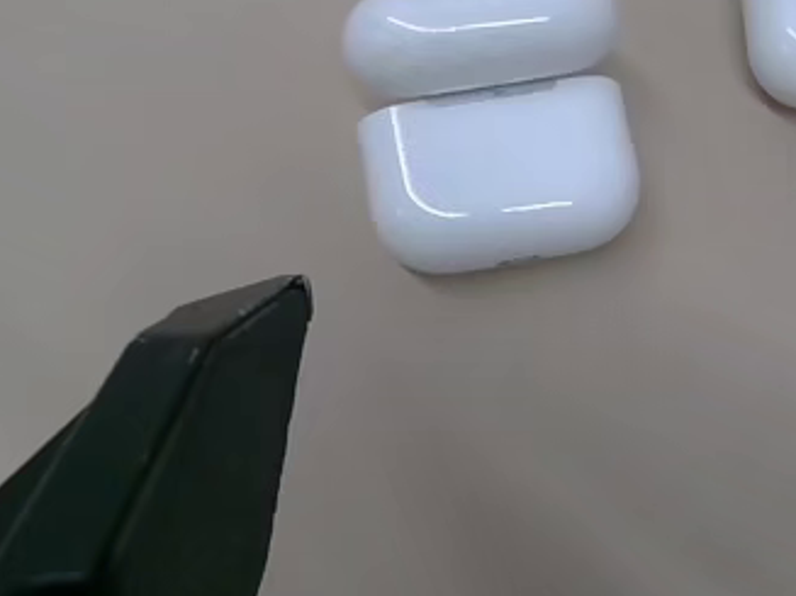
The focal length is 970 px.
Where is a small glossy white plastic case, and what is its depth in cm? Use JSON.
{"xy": [502, 164], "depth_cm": 16.5}
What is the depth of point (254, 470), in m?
0.08
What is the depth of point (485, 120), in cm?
16.7
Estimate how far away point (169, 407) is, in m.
0.07
